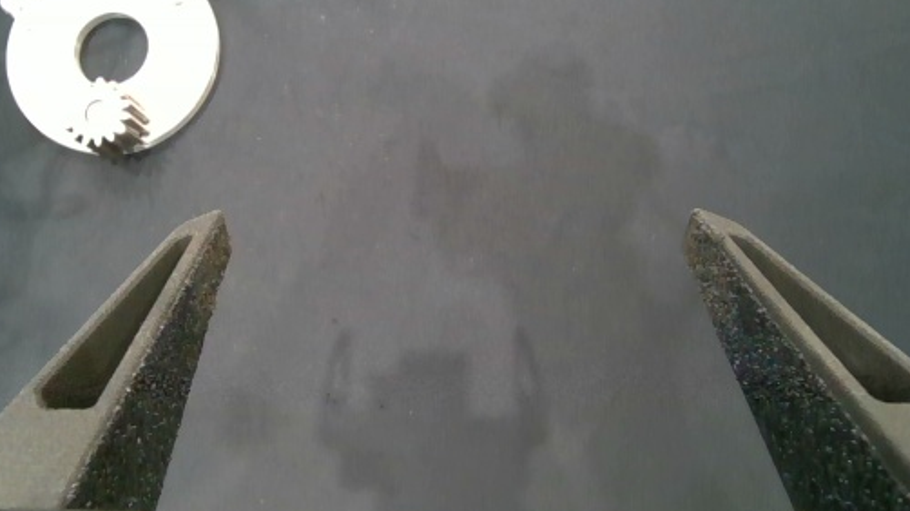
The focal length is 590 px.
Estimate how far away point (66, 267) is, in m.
0.37
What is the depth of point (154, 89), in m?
0.37
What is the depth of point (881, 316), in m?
0.34
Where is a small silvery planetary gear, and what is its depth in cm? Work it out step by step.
Location: (109, 127)
Edges: (83, 106), (143, 137)
Size in the image = √((143 − 83)² + (137 − 106)²) = 68 px
Physical size ≈ 3.8 cm
Distance from the camera = focal length × physical size / size in the image = 590 × 3.8 / 68 = 33.0 cm
